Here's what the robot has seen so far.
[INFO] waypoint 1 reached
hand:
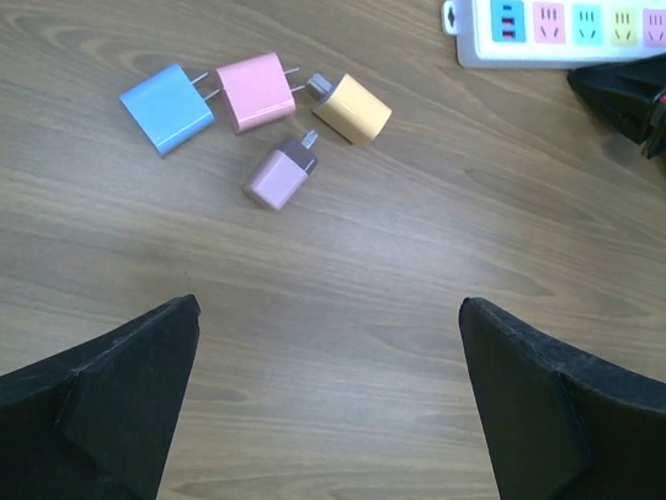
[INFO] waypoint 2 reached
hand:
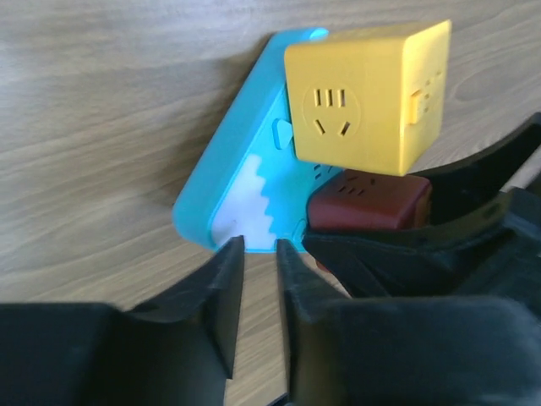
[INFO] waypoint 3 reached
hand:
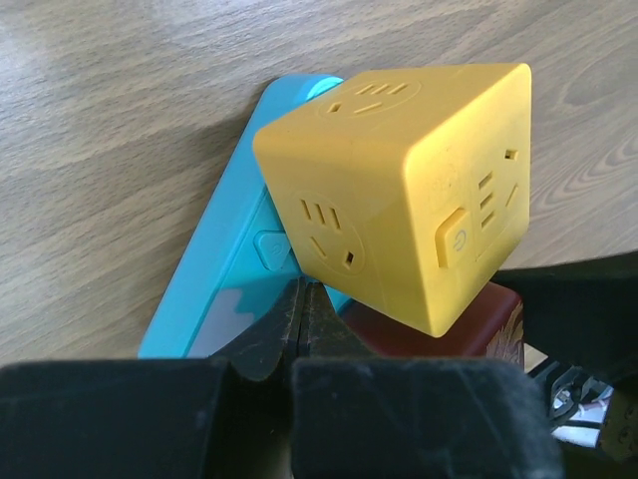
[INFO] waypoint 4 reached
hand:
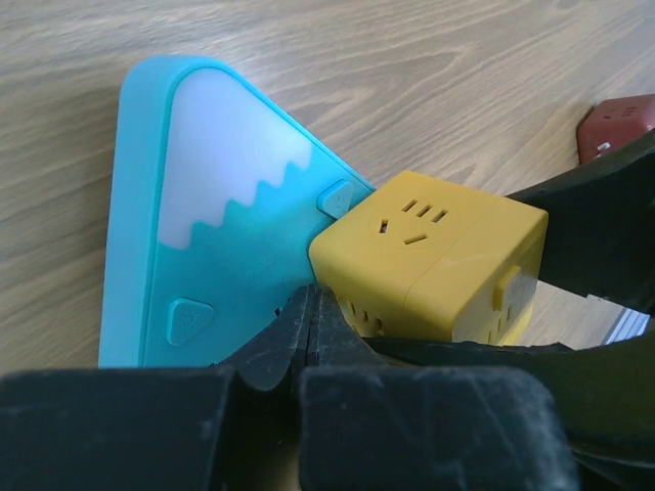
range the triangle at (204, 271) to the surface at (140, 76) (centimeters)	5.3
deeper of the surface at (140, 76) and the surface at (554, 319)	surface at (554, 319)
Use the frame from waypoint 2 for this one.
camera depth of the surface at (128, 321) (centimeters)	3.7
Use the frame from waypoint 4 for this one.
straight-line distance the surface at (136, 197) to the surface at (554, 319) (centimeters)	42.3
